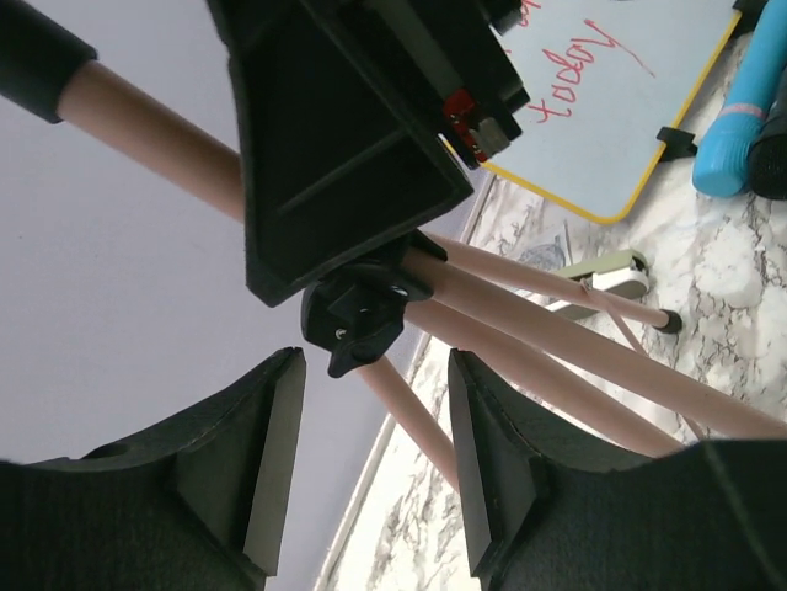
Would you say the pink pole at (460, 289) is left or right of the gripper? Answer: Right
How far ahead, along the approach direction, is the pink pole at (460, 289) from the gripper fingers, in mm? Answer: About 21 mm
